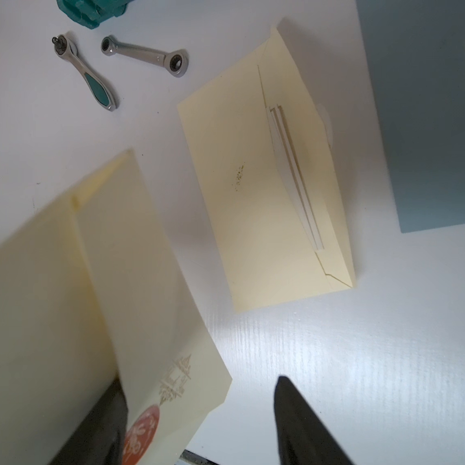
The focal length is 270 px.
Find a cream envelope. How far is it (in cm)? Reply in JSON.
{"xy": [252, 121], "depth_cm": 26.3}
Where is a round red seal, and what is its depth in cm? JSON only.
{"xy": [140, 433], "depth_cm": 10.7}
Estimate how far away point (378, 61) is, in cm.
21.2
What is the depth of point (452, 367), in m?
0.197
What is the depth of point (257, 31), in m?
0.259
